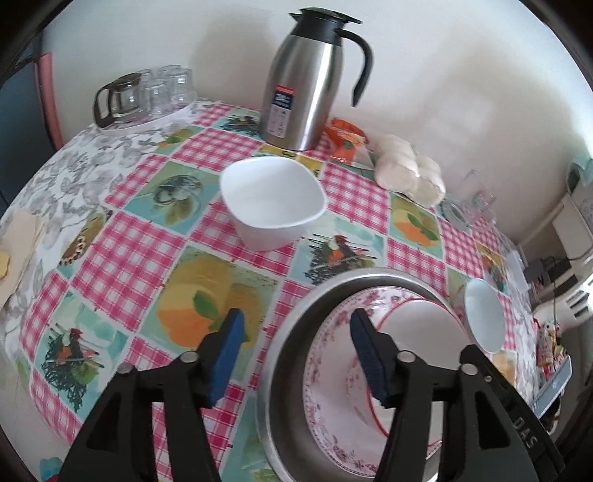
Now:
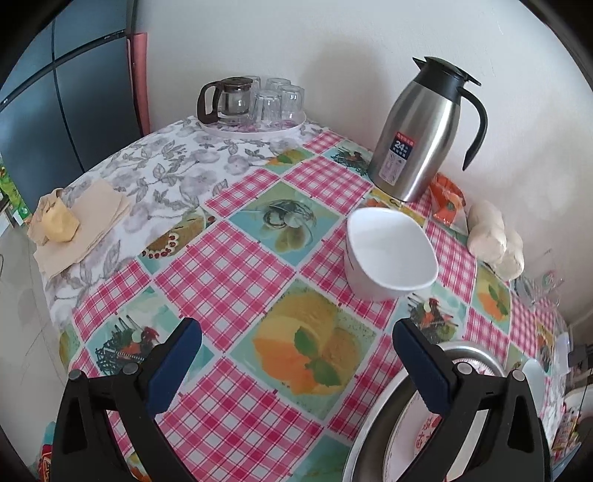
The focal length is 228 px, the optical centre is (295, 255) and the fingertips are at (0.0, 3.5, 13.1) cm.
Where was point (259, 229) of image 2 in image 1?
[151, 209]
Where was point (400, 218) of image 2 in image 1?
[279, 163]
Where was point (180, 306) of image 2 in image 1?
[94, 300]
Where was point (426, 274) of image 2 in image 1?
[312, 208]
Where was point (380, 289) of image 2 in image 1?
[260, 232]
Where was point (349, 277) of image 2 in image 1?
[238, 232]
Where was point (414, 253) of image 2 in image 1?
[297, 191]
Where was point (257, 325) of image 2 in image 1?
[158, 299]
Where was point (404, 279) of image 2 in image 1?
[287, 217]
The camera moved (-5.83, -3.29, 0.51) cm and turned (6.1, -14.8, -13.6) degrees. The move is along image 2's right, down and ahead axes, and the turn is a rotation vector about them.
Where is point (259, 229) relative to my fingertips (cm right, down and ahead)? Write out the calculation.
Same point in image 1: (151, 209)
Lens distortion: too large to triangulate
Depth by eye: about 30.0 cm
Right of the camera = (x - centre x) * depth / focal length = (259 - 295) * 30.0 / 228 = -4.7 cm
Down from the camera = (y - centre y) * depth / focal length = (229 - 255) * 30.0 / 228 = -3.4 cm
From the fingertips = (right, down, depth) - fingertips = (-4.7, -3.4, 30.0) - (0.0, 3.5, 13.1) = (-4.7, -6.9, 16.9) cm
Between the fingers? no
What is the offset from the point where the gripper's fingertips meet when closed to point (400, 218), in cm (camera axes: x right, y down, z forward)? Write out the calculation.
Same point in image 1: (279, 163)
Lens distortion: too large to triangulate
Depth by eye: about 26.8 cm
Right of the camera: about 13.4 cm
Down from the camera: about -4.6 cm
From the fingertips = (right, down, depth) - fingertips = (13.4, -4.6, 26.8) - (0.0, 3.5, 13.1) = (13.4, -8.1, 13.7) cm
Between the fingers? no
